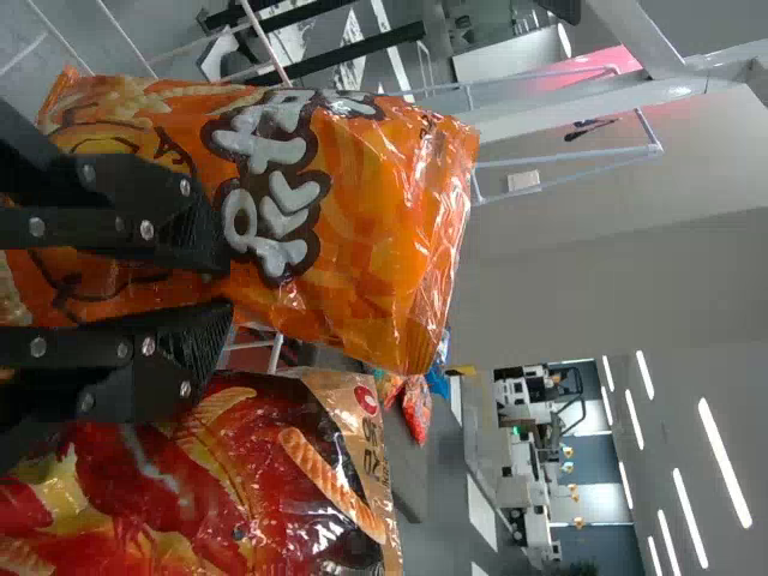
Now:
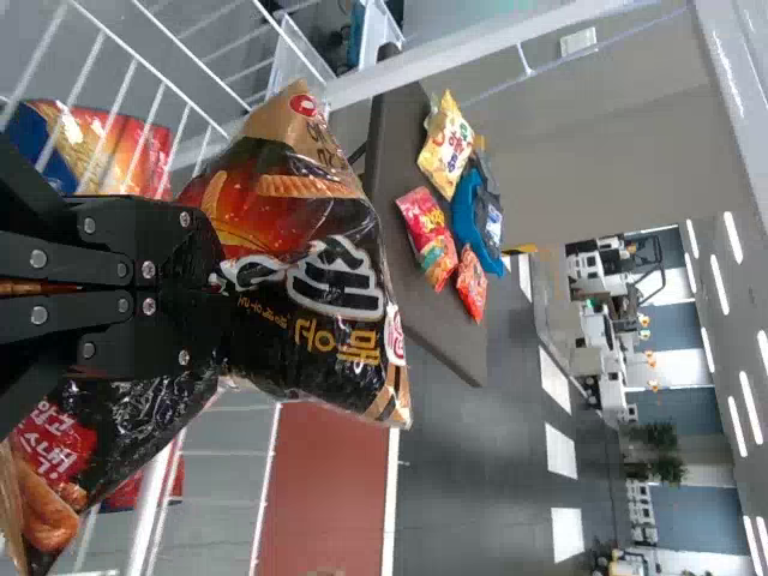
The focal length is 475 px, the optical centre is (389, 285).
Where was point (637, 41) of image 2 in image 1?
[576, 186]
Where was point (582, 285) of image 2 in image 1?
[509, 411]
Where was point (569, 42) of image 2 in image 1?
[515, 180]
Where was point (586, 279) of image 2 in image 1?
[513, 405]
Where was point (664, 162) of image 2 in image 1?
[600, 297]
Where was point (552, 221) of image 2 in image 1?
[494, 344]
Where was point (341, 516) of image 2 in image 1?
out of view
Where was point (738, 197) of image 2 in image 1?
[664, 335]
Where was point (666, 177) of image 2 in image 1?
[601, 310]
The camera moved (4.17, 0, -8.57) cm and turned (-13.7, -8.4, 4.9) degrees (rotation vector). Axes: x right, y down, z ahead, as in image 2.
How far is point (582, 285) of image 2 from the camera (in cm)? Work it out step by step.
Match in image 1: (509, 411)
Lens distortion: small
Corrected for the turn = (509, 411) rotated by (13.7, 8.4, -4.9) degrees = (587, 284)
Parallax in x = 587 - 582 = 5 px, too small to triangulate
Depth by eye ~ 788.9 cm
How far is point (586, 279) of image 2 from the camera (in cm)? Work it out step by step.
Match in image 1: (513, 405)
Lens distortion: small
Corrected for the turn = (513, 405) rotated by (13.7, 8.4, -4.9) degrees = (592, 278)
Parallax in x = 592 - 586 = 6 px, too small to triangulate
Depth by eye ~ 795.6 cm
